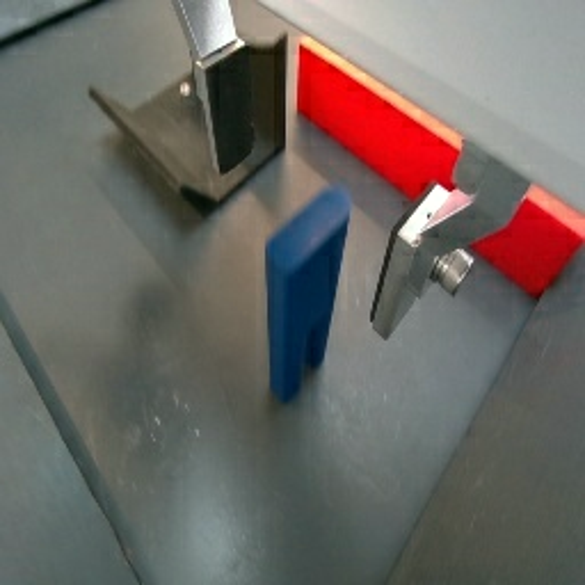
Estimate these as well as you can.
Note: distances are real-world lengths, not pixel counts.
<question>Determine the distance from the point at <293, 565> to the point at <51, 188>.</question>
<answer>Approximately 278 millimetres.</answer>
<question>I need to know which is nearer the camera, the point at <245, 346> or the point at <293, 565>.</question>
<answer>The point at <293, 565> is in front.</answer>
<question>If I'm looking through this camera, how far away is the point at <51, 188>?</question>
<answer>Estimated at 286 millimetres.</answer>
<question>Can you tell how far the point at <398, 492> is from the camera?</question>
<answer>Somewhere near 194 millimetres.</answer>
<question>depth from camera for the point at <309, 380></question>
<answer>About 220 millimetres from the camera.</answer>
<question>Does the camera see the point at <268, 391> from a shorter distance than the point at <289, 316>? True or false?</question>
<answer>false</answer>
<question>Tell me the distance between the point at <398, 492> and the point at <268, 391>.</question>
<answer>~84 millimetres</answer>
